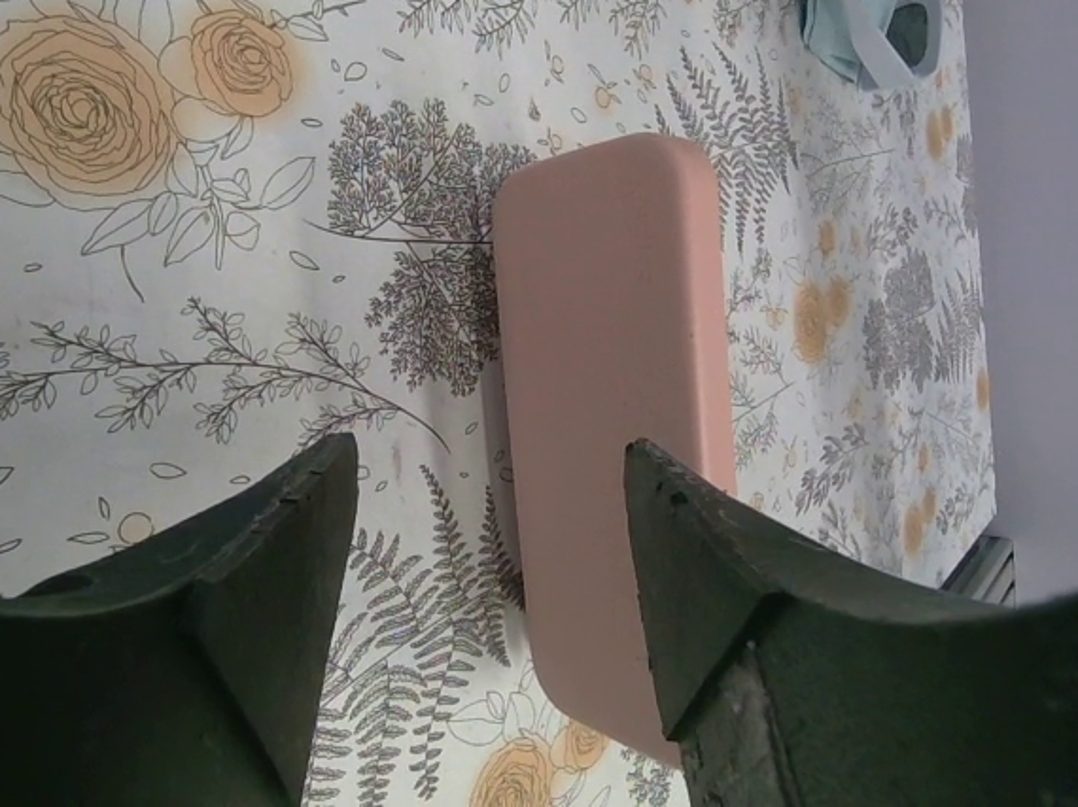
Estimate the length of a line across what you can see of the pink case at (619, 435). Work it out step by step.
Actual span ≈ 15.9 cm
Opposite edges: (601, 145), (640, 748)
Span in pixels = √((640 − 601)² + (748 − 145)²) = 604 px
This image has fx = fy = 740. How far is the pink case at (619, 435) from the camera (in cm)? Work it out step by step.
Depth = focal length × actual span ÷ span in pixels = 740 × 15.9 ÷ 604 = 19.5 cm
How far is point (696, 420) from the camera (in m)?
0.17
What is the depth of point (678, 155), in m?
0.17
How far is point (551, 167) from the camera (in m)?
0.20
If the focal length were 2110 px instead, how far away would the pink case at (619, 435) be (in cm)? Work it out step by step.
Depth = focal length × actual span ÷ span in pixels = 2110 × 15.9 ÷ 604 = 55.5 cm
